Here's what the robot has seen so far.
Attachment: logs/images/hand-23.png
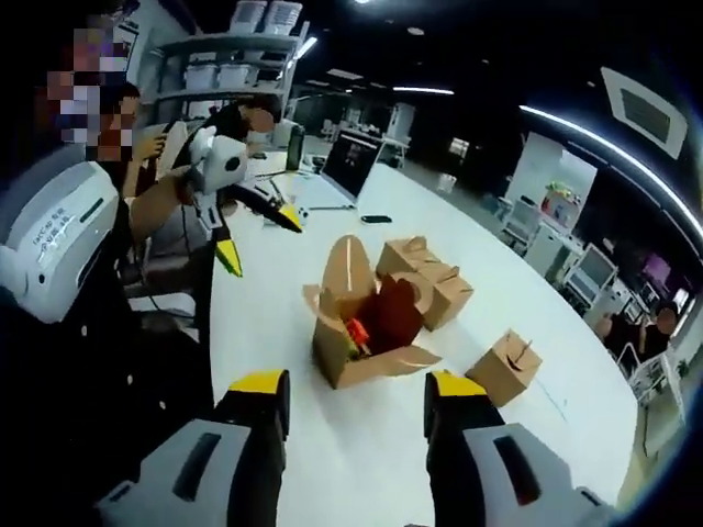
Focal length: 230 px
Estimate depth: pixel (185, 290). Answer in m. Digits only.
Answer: 0.748
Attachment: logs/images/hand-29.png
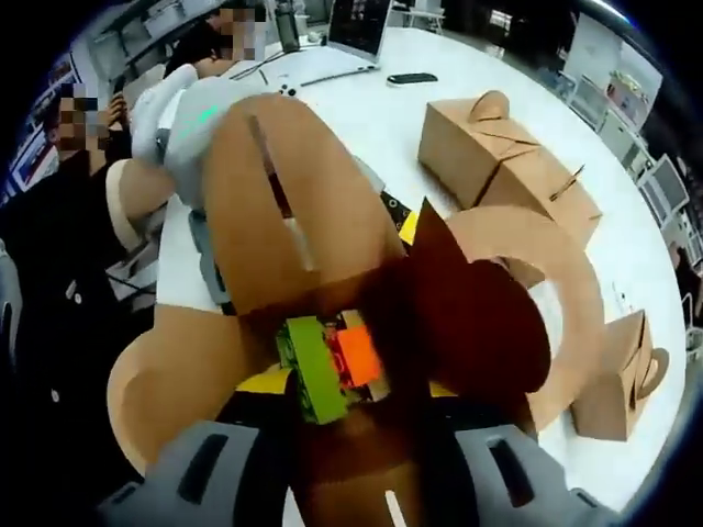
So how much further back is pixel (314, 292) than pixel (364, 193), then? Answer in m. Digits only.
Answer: 0.020
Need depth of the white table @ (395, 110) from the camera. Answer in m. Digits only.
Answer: 0.310
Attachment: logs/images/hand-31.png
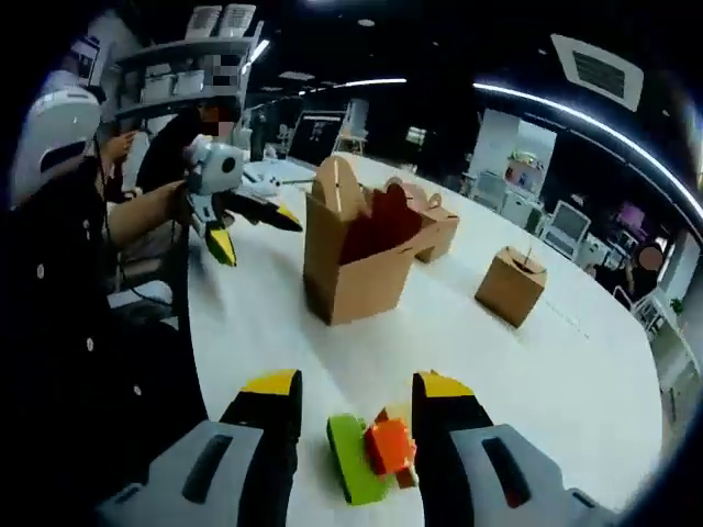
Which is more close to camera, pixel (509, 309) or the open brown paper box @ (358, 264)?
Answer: open brown paper box @ (358, 264)
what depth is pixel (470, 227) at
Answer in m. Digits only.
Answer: 0.661
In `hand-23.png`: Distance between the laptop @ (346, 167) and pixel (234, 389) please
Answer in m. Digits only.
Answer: 0.895
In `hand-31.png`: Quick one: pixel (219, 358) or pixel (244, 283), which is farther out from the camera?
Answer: pixel (244, 283)
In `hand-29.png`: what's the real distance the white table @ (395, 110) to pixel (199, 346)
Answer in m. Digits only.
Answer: 0.388
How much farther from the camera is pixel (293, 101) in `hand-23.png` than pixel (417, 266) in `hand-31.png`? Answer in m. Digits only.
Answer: 4.317
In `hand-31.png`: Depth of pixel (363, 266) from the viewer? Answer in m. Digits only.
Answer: 0.224
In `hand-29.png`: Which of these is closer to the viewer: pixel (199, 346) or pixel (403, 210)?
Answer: pixel (199, 346)
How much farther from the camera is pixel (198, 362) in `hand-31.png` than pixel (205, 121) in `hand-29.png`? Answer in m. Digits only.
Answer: 0.114
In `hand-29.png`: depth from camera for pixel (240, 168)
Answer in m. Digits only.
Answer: 0.075
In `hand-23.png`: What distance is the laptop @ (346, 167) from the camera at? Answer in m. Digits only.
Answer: 0.860
